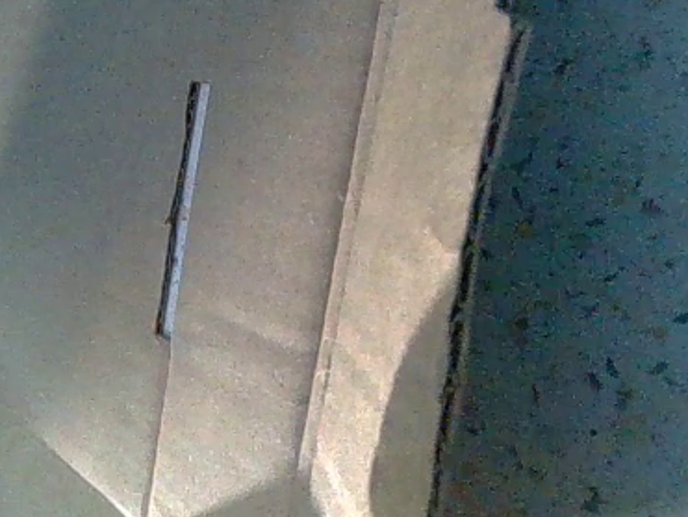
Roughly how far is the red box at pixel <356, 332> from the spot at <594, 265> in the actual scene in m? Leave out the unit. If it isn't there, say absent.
absent
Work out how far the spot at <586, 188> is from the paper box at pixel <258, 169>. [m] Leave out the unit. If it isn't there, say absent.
0.063
